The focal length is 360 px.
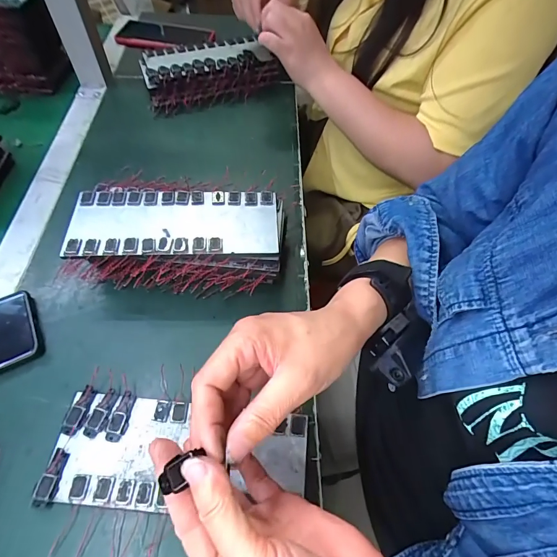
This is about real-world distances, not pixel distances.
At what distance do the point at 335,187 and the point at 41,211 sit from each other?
474mm

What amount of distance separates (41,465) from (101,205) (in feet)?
0.770

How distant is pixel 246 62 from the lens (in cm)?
56.1

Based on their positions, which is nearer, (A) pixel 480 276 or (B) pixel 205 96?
(A) pixel 480 276

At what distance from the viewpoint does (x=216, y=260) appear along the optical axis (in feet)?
1.150

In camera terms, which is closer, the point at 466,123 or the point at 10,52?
the point at 466,123

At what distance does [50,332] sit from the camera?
349 millimetres

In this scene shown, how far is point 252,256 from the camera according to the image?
34.6 centimetres

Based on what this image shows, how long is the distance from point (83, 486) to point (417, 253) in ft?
1.046

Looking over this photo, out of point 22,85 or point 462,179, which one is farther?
point 22,85

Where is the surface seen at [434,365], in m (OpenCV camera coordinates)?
(0.116, 0.065, 0.270)

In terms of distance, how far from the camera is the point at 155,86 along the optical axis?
1.748ft

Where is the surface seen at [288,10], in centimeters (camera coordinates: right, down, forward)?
(1.2, -34.2, 46.3)

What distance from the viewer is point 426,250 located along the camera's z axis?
0.297m

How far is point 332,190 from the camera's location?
2.282 ft

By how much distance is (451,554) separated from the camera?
1.020ft

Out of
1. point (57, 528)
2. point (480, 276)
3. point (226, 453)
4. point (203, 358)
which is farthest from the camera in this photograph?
point (203, 358)

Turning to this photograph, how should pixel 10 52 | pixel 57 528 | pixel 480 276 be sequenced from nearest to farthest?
pixel 480 276 < pixel 57 528 < pixel 10 52

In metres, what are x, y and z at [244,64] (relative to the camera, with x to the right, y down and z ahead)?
(-0.052, -0.329, 0.559)

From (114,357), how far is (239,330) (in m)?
0.176

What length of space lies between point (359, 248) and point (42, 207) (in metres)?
0.379

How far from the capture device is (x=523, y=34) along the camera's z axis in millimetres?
407
